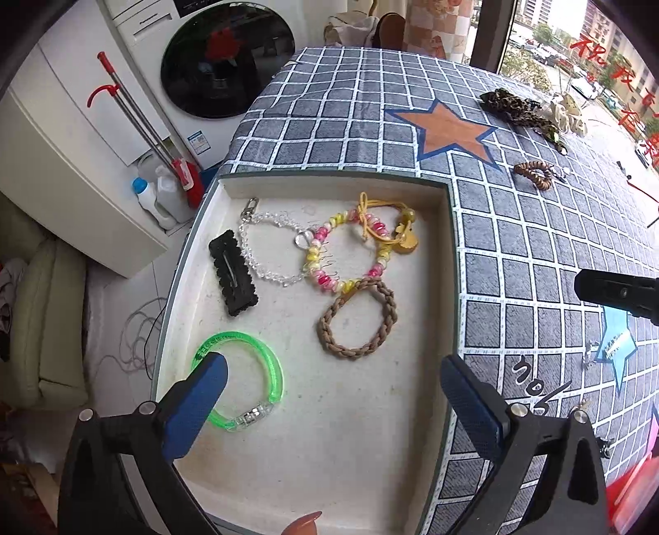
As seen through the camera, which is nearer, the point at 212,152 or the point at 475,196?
the point at 475,196

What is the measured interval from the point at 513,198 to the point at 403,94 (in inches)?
8.65

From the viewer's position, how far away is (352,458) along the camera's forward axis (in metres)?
0.152

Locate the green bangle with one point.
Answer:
(239, 381)

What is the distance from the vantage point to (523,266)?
0.629ft

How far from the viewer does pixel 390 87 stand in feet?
0.987

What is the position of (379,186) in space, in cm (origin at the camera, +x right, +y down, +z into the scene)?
(4.0, -8.1, 20.4)

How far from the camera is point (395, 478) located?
0.143 m

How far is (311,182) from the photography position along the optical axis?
21.1 centimetres

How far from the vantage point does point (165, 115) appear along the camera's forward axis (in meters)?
0.653

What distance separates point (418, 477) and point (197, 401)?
6.38 inches

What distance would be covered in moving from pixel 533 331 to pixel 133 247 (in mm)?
1164

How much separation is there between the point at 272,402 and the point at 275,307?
0.242ft

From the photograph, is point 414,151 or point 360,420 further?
point 414,151

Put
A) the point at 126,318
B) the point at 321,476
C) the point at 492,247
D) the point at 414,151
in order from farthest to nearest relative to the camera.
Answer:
1. the point at 126,318
2. the point at 414,151
3. the point at 492,247
4. the point at 321,476

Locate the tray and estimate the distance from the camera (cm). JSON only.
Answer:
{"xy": [451, 264], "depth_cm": 16.8}

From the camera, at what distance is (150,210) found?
2.638ft

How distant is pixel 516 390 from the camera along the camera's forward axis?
0.157 m

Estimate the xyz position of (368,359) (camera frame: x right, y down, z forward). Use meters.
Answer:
(0.026, 0.057, 0.176)
